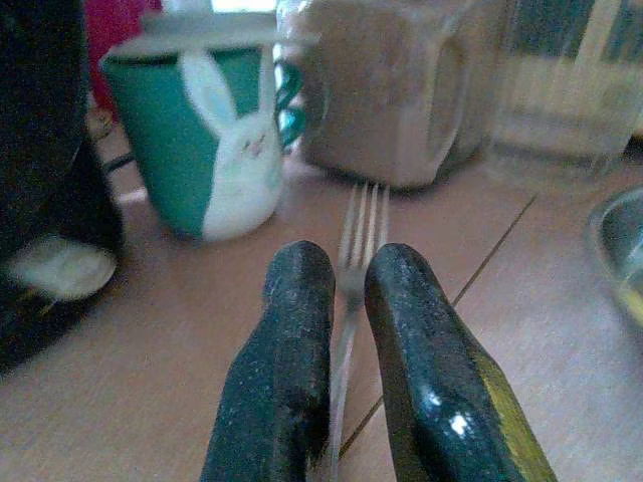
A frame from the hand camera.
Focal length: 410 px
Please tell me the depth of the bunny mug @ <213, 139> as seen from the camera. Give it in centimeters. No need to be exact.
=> 18 centimeters.
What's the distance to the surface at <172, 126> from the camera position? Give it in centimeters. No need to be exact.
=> 17 centimeters.
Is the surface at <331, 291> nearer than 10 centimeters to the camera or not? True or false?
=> True.
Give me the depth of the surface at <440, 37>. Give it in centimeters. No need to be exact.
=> 20 centimeters.
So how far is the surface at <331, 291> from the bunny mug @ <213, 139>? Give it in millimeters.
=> 122 millimeters.
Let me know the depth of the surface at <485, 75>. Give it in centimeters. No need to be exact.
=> 22 centimeters.
